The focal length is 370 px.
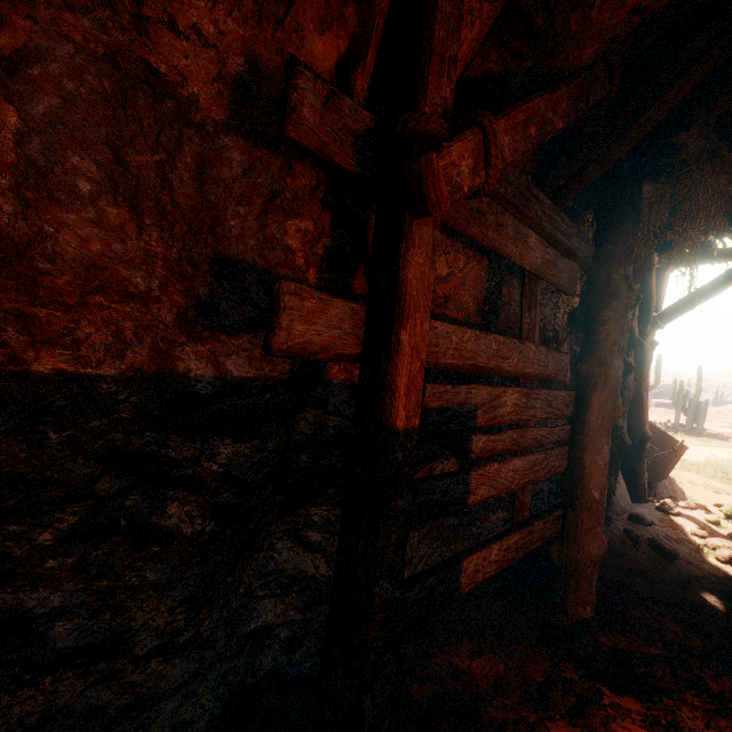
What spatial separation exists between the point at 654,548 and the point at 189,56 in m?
6.14

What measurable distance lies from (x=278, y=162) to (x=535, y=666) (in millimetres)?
3523

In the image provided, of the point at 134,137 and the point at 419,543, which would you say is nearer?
the point at 134,137

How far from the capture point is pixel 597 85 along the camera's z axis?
1.96 metres

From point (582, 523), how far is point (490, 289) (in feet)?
6.86

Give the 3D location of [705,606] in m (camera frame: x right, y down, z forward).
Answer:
(3.29, 2.33, 3.55)

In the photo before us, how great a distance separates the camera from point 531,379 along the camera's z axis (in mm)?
2609

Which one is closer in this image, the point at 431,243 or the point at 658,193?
the point at 431,243

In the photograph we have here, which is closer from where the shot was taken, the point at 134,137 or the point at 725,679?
the point at 134,137

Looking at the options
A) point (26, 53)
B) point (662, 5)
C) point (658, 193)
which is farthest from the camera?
point (658, 193)

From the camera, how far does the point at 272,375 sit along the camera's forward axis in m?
1.68

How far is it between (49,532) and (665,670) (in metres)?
3.80

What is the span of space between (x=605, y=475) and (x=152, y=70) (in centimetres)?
376

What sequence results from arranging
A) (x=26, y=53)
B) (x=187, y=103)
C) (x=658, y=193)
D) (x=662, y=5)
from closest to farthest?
(x=26, y=53), (x=187, y=103), (x=662, y=5), (x=658, y=193)

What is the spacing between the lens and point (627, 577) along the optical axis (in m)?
3.96

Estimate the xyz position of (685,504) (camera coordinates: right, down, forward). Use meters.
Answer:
(5.37, 2.33, 6.14)

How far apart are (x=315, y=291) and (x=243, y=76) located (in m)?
0.83

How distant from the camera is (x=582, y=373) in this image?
10.2 ft

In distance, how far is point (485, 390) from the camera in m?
2.16

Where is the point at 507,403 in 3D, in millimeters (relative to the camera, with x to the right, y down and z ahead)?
(909, 239, 2355)

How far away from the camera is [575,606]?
3078 mm

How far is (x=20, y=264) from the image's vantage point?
1.05 m

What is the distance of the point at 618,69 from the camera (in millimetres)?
2029
